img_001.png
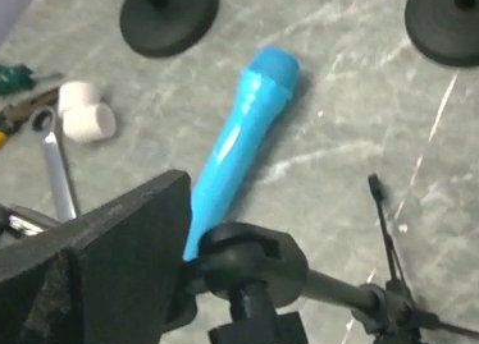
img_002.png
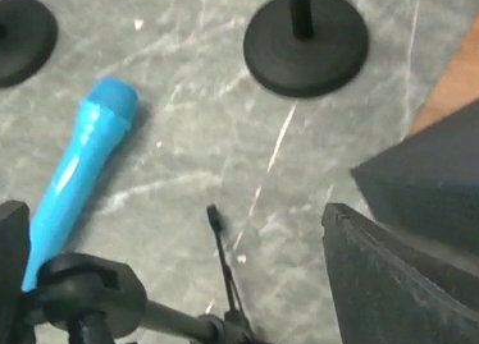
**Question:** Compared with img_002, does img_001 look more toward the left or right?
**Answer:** Left

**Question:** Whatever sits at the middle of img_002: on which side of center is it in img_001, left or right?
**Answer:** Right

